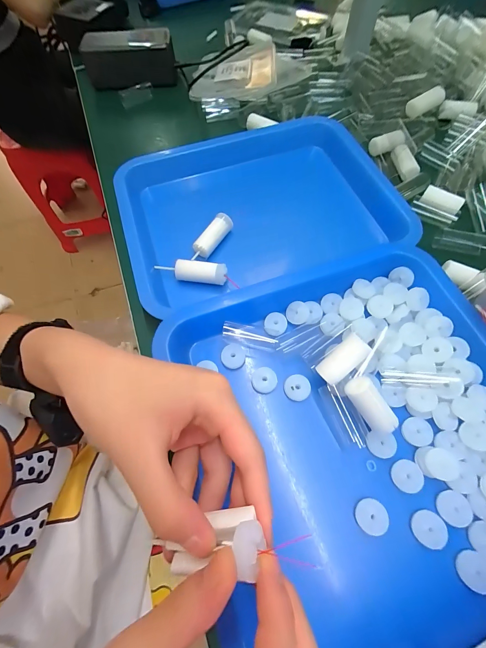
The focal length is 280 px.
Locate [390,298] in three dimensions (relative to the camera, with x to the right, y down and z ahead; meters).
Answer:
(0.135, -0.024, 0.256)

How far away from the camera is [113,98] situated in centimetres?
43.2

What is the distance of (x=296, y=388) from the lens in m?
0.230

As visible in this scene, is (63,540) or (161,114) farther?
(161,114)

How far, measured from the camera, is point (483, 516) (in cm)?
19.3

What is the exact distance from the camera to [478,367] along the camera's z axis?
0.223 meters

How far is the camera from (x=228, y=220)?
0.295 metres

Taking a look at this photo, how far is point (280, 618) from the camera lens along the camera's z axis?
0.101m

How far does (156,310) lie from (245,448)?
14.7 centimetres

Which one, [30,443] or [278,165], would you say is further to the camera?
[278,165]

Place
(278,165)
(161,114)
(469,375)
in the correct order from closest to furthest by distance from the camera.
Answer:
(469,375) < (278,165) < (161,114)

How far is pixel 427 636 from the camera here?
0.171m

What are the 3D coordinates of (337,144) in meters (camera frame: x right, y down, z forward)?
(0.120, -0.227, 0.354)

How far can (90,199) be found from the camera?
1319mm

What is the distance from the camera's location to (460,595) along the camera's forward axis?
0.177 metres

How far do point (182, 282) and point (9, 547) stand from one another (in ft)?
0.851

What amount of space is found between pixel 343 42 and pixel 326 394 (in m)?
0.599

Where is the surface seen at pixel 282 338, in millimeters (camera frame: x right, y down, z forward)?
(36, 13, 254)

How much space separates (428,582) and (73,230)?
4.505ft

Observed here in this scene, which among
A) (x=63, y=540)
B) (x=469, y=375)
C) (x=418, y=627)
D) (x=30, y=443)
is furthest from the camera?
(x=63, y=540)

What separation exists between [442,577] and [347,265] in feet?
0.765

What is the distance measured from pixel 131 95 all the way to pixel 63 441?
0.484 meters
